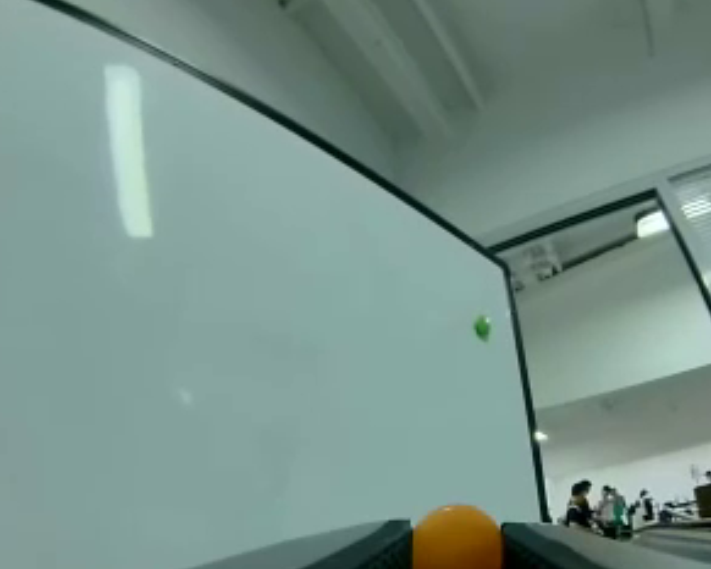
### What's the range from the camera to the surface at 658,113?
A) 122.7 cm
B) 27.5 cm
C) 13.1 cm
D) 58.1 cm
A)

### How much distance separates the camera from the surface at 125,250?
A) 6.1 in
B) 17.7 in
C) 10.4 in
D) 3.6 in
C)

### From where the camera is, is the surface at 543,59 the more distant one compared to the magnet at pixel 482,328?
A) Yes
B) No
A)

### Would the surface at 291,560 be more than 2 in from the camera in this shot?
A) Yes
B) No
A)

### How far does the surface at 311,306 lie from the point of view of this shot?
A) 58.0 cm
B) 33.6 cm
B)

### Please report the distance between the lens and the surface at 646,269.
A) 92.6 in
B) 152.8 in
A)

